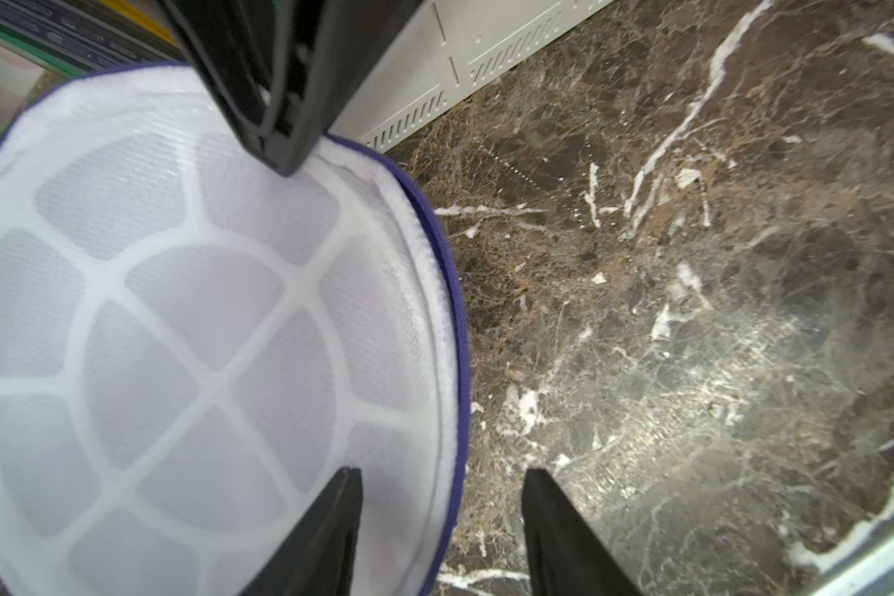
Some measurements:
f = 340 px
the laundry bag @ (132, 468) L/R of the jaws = left
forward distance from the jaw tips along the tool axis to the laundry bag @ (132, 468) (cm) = 1.7
